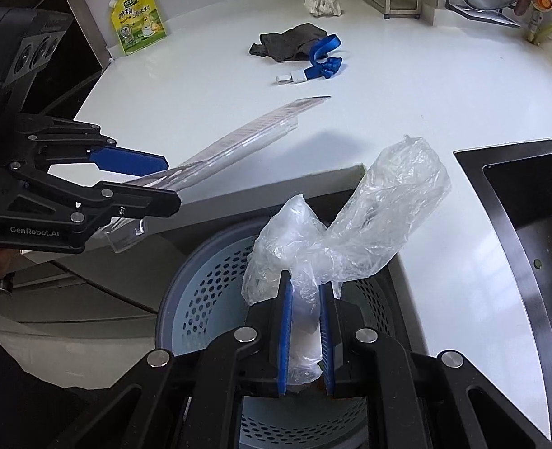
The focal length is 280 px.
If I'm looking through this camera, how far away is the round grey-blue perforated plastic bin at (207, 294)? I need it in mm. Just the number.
342
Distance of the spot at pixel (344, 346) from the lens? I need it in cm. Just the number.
7.6
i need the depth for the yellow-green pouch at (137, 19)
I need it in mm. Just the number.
495
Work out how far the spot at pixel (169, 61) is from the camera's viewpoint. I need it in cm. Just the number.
45.0
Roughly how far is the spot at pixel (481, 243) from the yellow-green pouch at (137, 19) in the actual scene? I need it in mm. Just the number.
811
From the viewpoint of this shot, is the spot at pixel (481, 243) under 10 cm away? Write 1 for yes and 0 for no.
0
